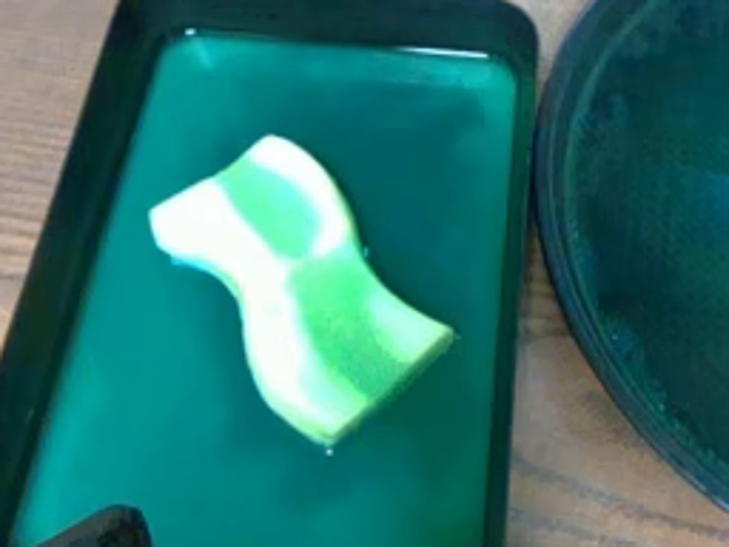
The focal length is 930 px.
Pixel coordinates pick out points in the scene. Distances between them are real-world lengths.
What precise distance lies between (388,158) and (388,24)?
68 mm

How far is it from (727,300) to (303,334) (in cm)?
17.9

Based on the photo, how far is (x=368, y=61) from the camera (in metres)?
0.456

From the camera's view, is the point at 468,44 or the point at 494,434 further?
the point at 468,44

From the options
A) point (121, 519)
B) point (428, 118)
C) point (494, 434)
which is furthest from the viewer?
point (428, 118)

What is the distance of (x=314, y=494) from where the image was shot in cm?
37.3

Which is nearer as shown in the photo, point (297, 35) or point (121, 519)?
point (121, 519)

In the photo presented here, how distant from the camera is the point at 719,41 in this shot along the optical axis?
435 millimetres

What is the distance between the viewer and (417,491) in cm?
36.9

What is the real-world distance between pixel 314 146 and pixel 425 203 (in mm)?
60

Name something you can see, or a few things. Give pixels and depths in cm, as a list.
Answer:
- yellow-green wavy sponge (303, 289): 37.7 cm

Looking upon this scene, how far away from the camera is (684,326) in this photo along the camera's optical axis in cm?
37.9

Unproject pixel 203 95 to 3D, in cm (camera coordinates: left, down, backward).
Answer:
(7.3, -8.4, -45.8)

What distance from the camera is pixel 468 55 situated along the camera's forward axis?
1.476ft

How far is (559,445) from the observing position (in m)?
0.372

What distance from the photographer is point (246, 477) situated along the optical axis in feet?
1.244

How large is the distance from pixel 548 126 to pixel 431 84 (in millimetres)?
66

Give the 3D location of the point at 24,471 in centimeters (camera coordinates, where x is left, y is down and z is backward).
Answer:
(12.5, 7.4, -38.8)
